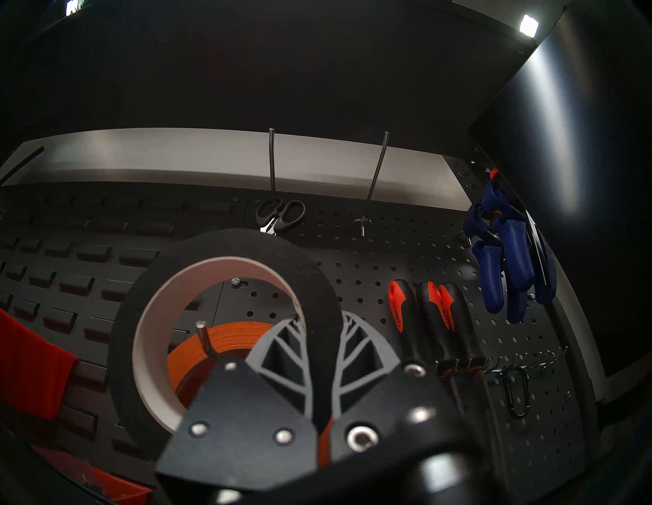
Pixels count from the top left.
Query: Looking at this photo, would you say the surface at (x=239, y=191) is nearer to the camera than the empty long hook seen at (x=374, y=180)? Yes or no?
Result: no
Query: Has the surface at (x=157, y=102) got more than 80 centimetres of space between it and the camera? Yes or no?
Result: no
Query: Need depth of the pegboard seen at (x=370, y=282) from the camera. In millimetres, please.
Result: That's 315 millimetres.
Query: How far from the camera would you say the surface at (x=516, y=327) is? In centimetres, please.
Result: I'd estimate 29.5 centimetres.
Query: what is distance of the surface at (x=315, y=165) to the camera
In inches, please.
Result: I'd estimate 26.9 inches.
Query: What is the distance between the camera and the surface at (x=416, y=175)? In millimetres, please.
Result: About 706 millimetres.
